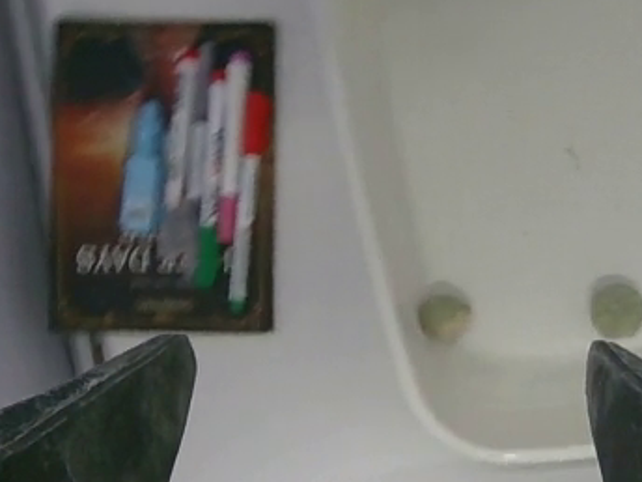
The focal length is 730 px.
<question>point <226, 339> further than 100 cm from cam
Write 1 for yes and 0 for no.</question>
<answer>0</answer>
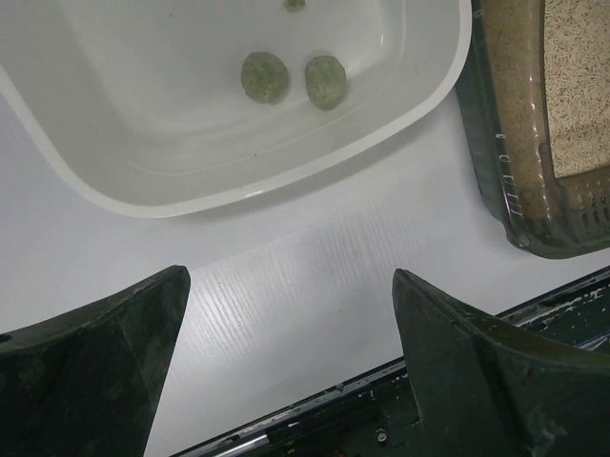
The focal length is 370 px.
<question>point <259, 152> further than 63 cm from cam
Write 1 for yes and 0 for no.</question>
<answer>0</answer>
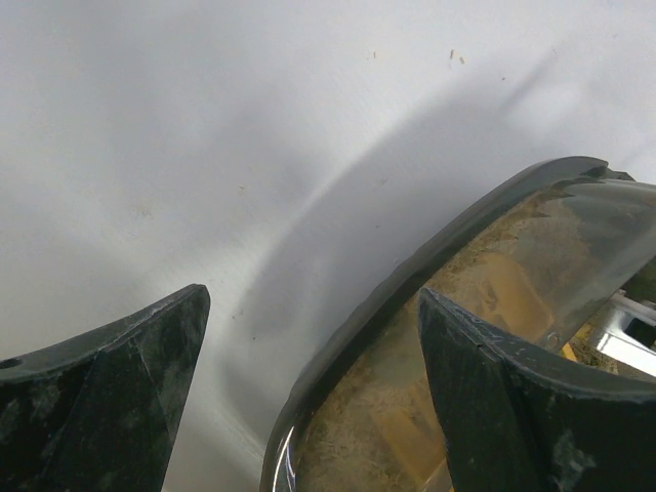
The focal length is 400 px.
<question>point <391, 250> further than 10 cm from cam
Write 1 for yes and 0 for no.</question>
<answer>1</answer>
